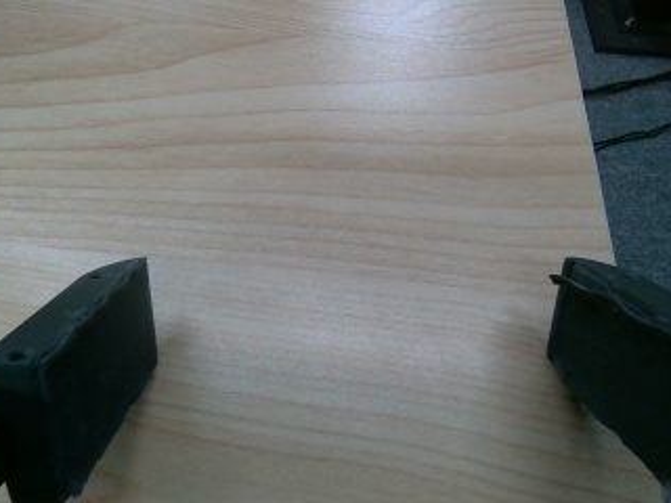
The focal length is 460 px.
### What depth would a depth sensor at the camera report for the spot at 311,334? Reply in plain English.
Maybe 10.5 cm.

### Which is closer: the spot at 143,361, the spot at 449,110? Reply in plain English.
I'd say the spot at 143,361.

### Is the camera closer to the spot at 271,346 than to the spot at 315,107? Reply YES or NO.
YES

### Nearer to camera: the spot at 160,246, or the spot at 386,51? Reply in plain English.
That's the spot at 160,246.

### how far apart the spot at 315,107 and the spot at 386,51
Reply in plain English.
~3.3 cm

